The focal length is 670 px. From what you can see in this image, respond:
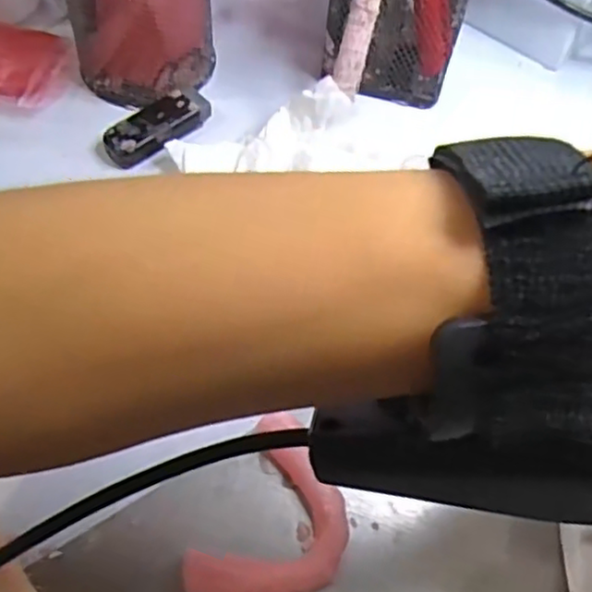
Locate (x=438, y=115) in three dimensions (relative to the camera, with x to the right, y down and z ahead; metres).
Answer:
(0.082, -0.104, 0.386)

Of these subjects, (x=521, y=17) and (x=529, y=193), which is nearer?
(x=529, y=193)

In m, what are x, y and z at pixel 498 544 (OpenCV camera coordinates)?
(0.075, 0.093, 0.265)

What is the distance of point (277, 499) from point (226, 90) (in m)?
0.24

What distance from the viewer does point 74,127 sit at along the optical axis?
0.36 m

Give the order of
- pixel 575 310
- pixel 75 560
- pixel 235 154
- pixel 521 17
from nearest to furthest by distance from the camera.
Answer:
pixel 575 310 < pixel 75 560 < pixel 235 154 < pixel 521 17

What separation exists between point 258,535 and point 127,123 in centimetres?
21.6

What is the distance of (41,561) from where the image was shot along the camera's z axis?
0.25 meters

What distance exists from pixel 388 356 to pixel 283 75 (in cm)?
32.4

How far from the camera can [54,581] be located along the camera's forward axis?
0.821 ft

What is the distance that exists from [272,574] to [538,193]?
185 millimetres

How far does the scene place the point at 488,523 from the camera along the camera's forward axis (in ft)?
0.88

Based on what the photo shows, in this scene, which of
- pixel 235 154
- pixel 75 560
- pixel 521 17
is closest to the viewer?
pixel 75 560

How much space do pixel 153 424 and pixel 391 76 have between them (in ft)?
0.95

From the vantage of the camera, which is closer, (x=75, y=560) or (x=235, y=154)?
(x=75, y=560)

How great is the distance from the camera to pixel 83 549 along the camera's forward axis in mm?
256

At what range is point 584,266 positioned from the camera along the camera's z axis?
109 mm

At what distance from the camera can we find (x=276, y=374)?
126 millimetres

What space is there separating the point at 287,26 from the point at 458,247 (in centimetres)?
34.8

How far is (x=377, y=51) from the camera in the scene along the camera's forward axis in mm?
365

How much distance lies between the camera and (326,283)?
0.387ft

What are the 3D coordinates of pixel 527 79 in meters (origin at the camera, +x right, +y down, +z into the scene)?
(0.142, -0.133, 0.410)

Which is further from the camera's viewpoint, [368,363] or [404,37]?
[404,37]
